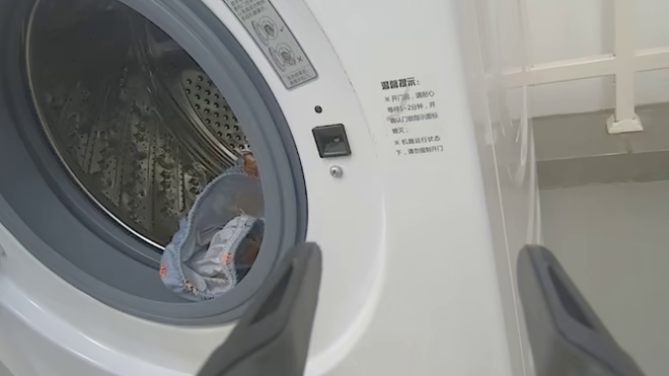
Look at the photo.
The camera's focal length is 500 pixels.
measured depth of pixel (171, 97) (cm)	83.5
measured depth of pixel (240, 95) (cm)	33.8
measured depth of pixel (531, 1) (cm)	108.5
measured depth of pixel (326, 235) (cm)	37.4
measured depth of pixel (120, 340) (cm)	54.0
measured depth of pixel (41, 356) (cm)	58.0
